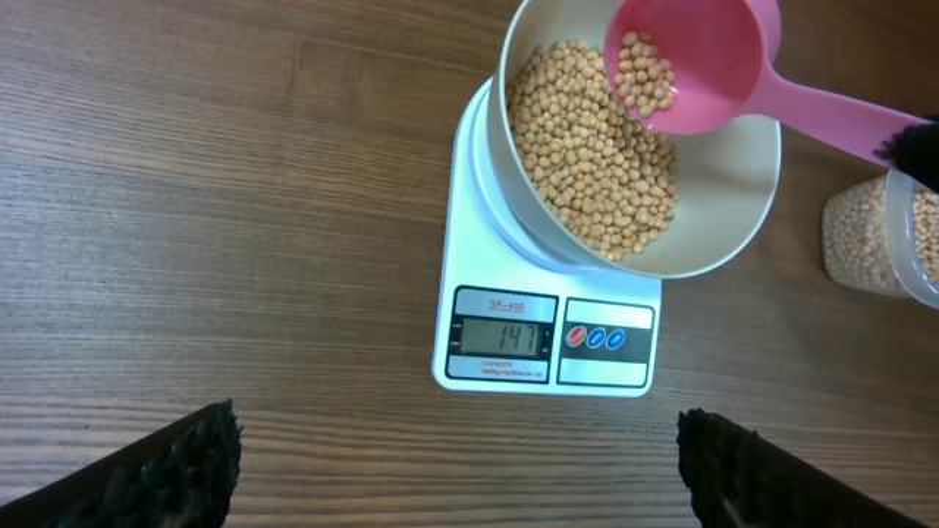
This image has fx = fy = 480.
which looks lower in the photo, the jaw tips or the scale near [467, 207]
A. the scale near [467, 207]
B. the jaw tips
B. the jaw tips
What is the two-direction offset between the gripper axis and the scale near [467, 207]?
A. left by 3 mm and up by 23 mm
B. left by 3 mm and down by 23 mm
B. left by 3 mm and down by 23 mm
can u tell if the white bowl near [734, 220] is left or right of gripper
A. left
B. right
B. right
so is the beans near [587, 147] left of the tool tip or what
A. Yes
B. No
B. No
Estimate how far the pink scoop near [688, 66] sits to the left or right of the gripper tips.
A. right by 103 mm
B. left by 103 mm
A. right by 103 mm
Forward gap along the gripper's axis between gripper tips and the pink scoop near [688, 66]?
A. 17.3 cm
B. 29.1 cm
A. 17.3 cm
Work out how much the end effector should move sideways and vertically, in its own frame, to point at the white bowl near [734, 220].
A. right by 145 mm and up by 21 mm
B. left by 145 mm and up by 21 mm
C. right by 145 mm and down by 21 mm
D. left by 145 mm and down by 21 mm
C. right by 145 mm and down by 21 mm
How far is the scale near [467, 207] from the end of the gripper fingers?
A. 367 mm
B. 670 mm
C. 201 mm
C. 201 mm
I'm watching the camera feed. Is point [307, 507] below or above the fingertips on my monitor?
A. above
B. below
B. below
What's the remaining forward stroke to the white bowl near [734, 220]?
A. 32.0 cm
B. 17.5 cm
B. 17.5 cm
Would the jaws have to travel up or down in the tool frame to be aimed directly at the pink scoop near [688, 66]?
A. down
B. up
B. up
